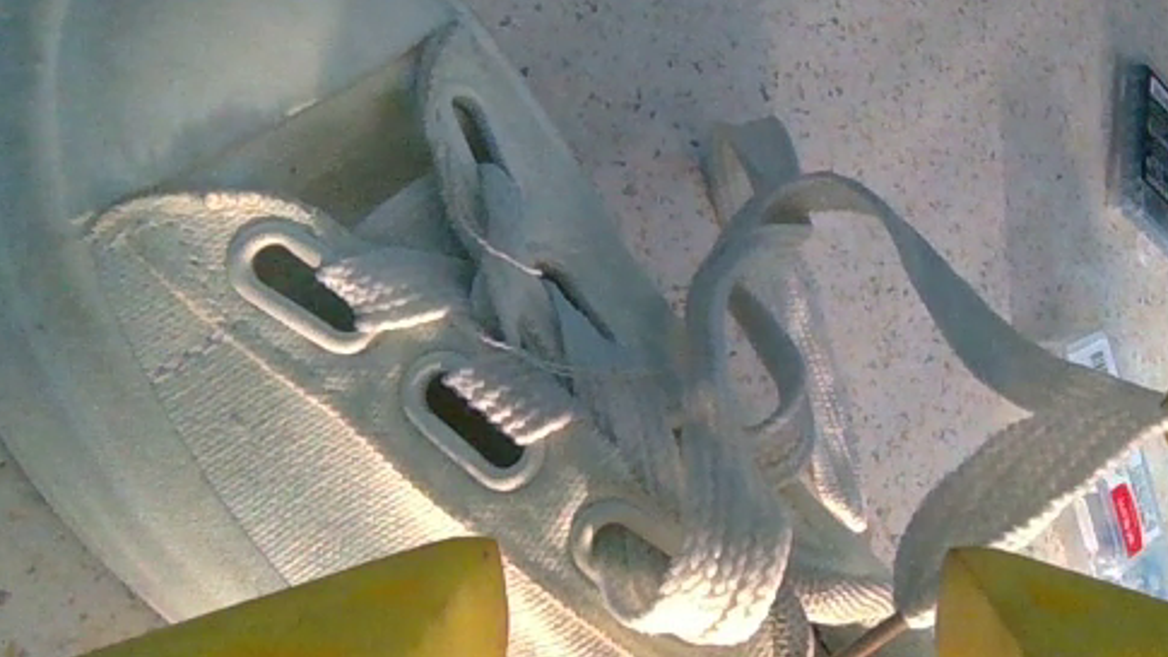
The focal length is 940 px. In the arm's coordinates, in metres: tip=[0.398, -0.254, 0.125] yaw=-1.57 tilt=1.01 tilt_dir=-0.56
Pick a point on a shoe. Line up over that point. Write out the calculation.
Shoe: pixel (299, 311)
Going straight down, the gripper lands at: (522, 588)
Offset right in the picture: about -0.028 m
Offset up in the picture: about 0.037 m
Picture right, in the arm's axes = (cos(yaw), sin(yaw)) = (cos(-1.57), sin(-1.57)) = (0.001, -1.000)
Picture up, in the arm's axes = (-sin(yaw), cos(yaw)) = (1.000, 0.001)
Move = offset right * picture right + offset up * picture up = -0.028 * (0.001, -1.000) + 0.037 * (1.000, 0.001) = (0.037, 0.028) m
Target = tip + move = (0.398, -0.254) + (0.037, 0.028) = (0.435, -0.226) m
Distance to move = sqrt(0.037^2 + 0.028^2) = 0.046 m
Already lined up (within 0.02 m)? 0.046 >= 0.02, so no
